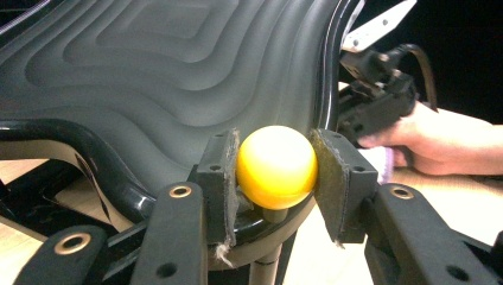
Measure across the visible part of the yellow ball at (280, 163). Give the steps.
True span ≈ 3.2 cm
Edges: (245, 195), (307, 139)
Span in the image = √((307 − 245)² + (195 − 139)²) = 84 px
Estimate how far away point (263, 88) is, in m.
0.181
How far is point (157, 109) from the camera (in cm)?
17.2
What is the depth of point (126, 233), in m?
0.065
